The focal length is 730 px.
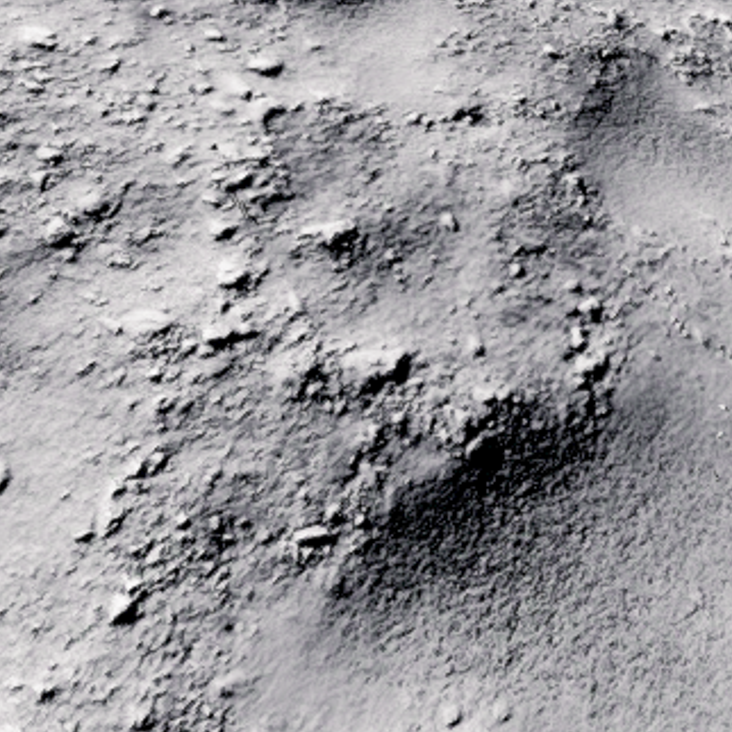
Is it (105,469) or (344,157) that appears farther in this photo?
(344,157)

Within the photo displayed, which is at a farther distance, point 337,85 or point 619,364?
point 337,85

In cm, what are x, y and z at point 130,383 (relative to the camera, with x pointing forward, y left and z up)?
(165, 51, -3)

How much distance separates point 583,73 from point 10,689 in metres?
2.64

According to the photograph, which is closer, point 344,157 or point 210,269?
point 210,269

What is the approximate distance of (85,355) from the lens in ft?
5.43

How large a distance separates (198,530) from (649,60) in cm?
266

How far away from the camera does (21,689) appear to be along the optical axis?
1325 millimetres

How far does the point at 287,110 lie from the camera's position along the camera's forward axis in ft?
7.24

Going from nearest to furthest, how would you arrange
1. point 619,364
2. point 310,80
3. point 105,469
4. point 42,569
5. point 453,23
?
point 42,569, point 105,469, point 619,364, point 310,80, point 453,23

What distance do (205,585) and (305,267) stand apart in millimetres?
834

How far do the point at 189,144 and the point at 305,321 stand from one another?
652 mm

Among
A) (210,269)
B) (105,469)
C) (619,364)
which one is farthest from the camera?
(619,364)

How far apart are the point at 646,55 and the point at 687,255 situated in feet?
3.74

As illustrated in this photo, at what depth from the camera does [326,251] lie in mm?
1981

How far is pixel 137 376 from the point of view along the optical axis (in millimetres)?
1660

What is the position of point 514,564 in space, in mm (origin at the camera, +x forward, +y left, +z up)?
(1669, -339, -433)

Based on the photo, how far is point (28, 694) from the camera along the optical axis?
1324 millimetres

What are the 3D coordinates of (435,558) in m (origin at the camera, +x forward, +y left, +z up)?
(1.63, -0.16, -0.40)

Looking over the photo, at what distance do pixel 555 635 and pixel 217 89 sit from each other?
1.75 m

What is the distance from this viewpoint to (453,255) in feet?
6.85

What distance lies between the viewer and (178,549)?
1.50m

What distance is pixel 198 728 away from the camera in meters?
1.36
